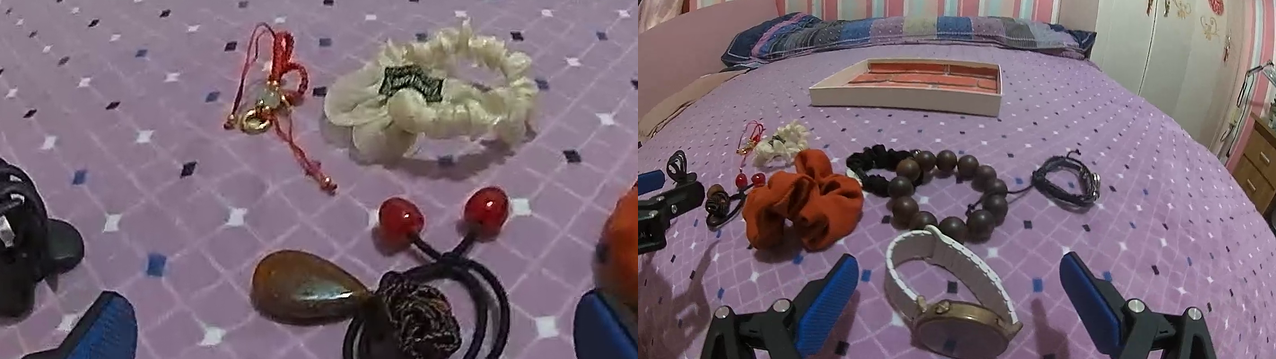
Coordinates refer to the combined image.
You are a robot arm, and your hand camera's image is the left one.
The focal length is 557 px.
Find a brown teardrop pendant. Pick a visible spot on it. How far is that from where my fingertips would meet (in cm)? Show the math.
Where the fingertips would meet: pixel (350, 290), depth ≈ 13.1 cm
Brown teardrop pendant: pixel (303, 287), depth ≈ 17.4 cm
Forward = object depth − fingertip depth = 17.4 − 13.1 = 4.3 cm
Right of the fingertips ≈ -1.5 cm
Down from the fingertips ≈ 1.1 cm
Straight-line distance = √(forward² + right² + down²) = √(4.3² + (-1.5)² + 1.1²) = 4.7 cm
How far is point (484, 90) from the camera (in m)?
0.256
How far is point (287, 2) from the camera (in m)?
0.340
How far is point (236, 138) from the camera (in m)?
0.237
